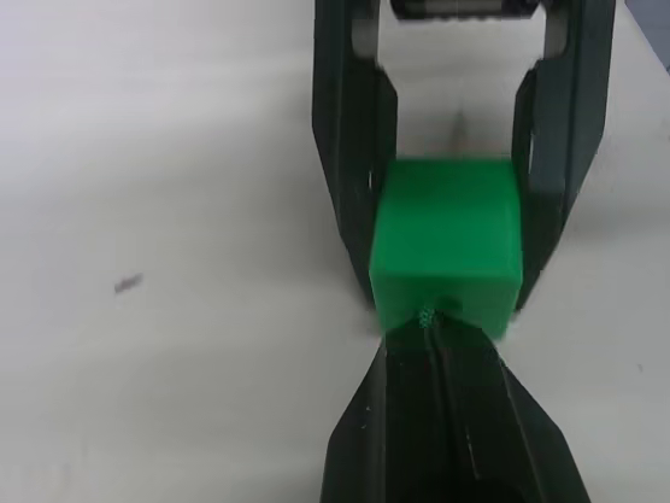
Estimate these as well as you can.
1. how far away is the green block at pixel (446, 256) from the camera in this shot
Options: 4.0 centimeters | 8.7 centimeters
8.7 centimeters
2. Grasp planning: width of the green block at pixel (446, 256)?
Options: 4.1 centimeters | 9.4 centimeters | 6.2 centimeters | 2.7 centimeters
2.7 centimeters
